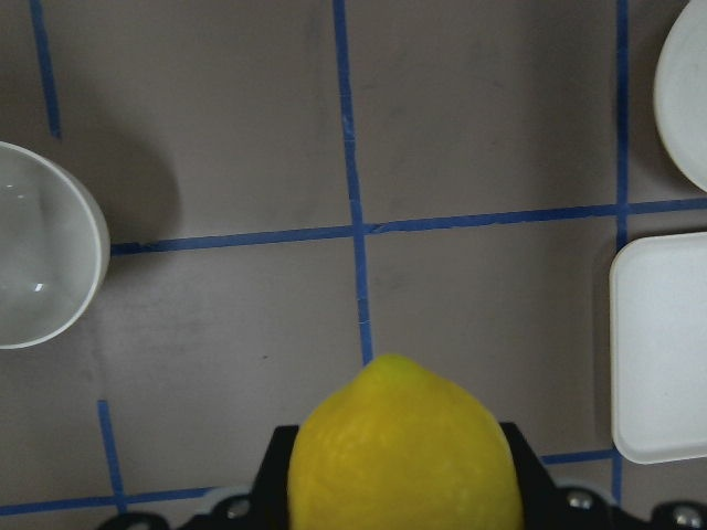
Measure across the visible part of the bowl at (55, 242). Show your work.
Physical size: about 13.1 cm
Edges: (55, 163), (55, 336)
Apparent size = 336 - 163 = 173 px
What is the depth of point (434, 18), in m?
0.427
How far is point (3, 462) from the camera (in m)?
0.477
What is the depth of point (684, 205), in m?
0.462
